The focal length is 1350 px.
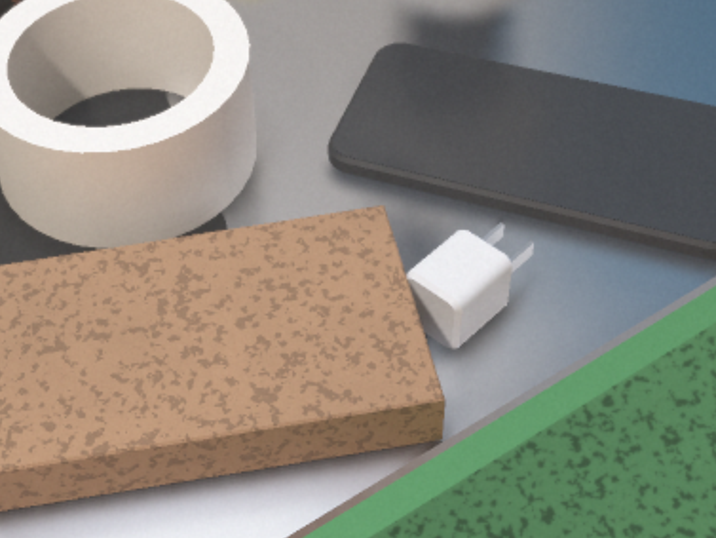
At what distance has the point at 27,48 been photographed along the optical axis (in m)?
0.502

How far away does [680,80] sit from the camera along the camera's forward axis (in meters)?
0.548

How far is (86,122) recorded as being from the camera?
533 millimetres

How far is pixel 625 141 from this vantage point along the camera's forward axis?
1.685 feet

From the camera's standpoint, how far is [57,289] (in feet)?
1.460

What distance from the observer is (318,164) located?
1.701 ft

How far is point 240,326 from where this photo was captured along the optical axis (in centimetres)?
43.5

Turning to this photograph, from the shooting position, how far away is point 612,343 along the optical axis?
18.19 inches

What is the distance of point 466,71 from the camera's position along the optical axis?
21.29 inches
